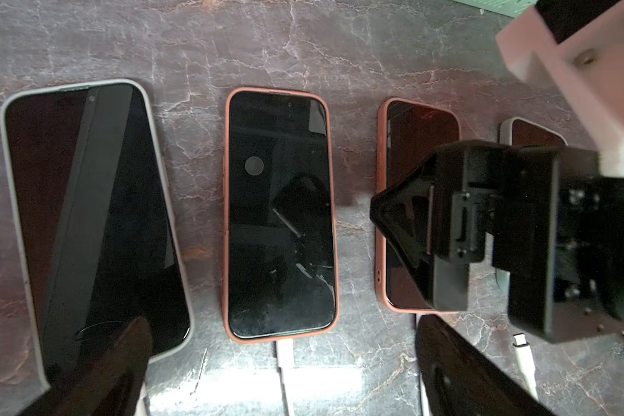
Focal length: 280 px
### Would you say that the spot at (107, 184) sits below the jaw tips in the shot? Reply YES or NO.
NO

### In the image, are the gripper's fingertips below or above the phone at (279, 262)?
below

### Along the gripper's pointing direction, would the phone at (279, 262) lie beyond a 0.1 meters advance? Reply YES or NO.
NO

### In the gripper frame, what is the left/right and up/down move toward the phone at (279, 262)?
0.003 meters left, 0.040 meters down

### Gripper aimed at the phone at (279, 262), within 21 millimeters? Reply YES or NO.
NO

